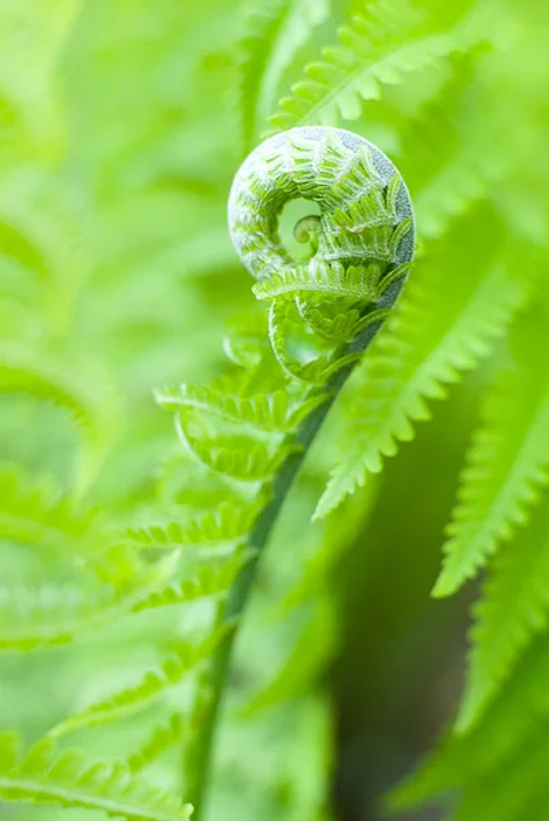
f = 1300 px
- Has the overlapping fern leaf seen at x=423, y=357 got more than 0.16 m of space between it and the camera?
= Yes.
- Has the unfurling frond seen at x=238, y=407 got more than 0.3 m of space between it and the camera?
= No.
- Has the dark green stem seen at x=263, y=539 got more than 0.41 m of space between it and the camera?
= No.
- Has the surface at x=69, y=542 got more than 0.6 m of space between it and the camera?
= No.
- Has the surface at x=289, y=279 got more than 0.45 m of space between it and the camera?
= No.
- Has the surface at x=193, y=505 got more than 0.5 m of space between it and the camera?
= No.
